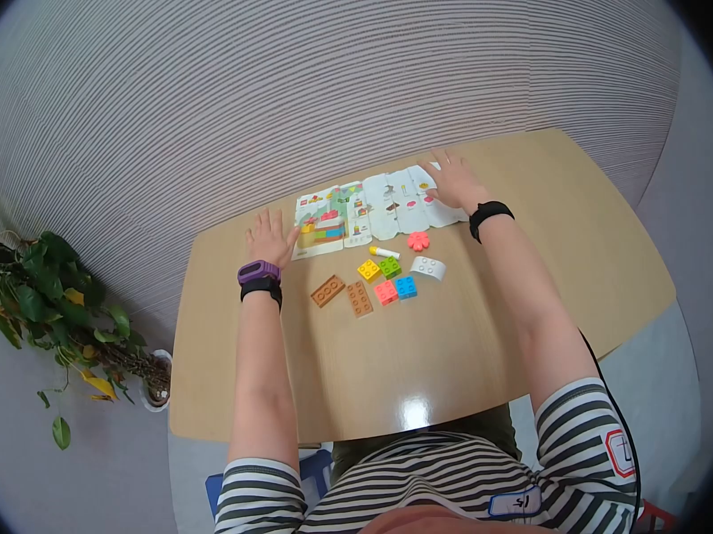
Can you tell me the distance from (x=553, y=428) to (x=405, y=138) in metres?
0.650

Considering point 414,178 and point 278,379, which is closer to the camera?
point 278,379

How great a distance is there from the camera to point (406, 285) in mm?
458

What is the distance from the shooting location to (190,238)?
765 mm

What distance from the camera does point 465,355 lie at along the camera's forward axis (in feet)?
1.272

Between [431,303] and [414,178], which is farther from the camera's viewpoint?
[414,178]

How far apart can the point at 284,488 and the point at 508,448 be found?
0.425 metres

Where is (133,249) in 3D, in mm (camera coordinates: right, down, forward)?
(-777, -64, 724)

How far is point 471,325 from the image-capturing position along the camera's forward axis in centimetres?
41.0

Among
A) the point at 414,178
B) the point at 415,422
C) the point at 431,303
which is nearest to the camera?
the point at 415,422

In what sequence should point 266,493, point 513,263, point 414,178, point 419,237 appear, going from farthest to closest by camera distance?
point 414,178
point 419,237
point 513,263
point 266,493

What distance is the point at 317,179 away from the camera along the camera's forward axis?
673mm

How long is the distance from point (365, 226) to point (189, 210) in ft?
1.702

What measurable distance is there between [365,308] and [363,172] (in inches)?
14.35

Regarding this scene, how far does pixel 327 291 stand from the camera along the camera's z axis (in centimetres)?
50.7

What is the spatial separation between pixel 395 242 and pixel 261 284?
27.1 centimetres

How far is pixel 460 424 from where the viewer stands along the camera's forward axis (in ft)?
1.376

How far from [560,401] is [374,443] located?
1.303 feet

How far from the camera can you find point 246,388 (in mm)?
263

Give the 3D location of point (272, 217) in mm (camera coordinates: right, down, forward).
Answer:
(-160, -96, 504)

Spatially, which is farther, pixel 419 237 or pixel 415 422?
pixel 419 237

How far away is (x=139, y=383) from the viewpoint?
0.996 metres

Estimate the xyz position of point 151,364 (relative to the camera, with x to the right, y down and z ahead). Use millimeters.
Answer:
(-1036, 503, 1048)
